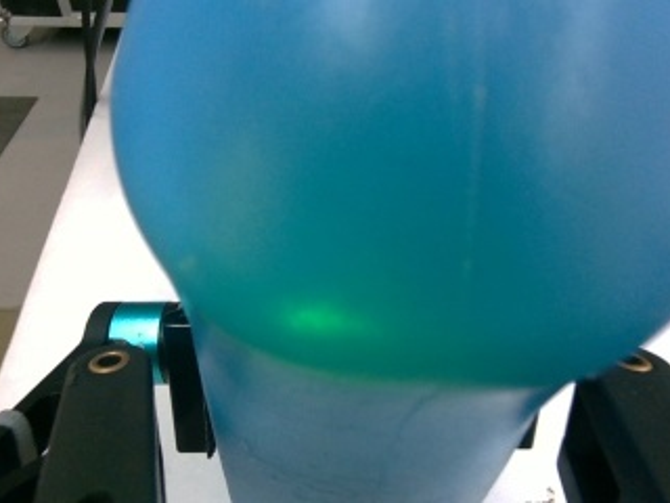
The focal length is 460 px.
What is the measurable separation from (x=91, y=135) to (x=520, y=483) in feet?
1.170

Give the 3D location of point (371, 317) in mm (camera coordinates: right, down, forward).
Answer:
(3, 6, 44)

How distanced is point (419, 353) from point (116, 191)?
30.5 centimetres

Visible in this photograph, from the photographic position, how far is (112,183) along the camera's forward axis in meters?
0.304

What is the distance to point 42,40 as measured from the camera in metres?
1.964

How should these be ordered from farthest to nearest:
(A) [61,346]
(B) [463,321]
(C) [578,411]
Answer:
1. (A) [61,346]
2. (C) [578,411]
3. (B) [463,321]

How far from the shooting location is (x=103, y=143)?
33.3 centimetres

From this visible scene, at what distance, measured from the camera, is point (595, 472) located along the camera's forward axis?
0.216 ft

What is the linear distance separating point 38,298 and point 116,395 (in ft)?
0.718

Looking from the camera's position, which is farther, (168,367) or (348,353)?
(168,367)

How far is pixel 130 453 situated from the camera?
0.165 ft

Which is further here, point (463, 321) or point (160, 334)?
point (160, 334)

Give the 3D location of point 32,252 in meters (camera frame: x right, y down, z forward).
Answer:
(-0.814, 0.003, 1.145)

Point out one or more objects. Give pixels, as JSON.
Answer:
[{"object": "bottle", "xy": [392, 210]}]

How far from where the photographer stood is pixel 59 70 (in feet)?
5.929

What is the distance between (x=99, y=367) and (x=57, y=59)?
2.305m

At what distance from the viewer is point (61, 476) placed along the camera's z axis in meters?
0.047

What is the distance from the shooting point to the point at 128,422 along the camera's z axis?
2.18 inches
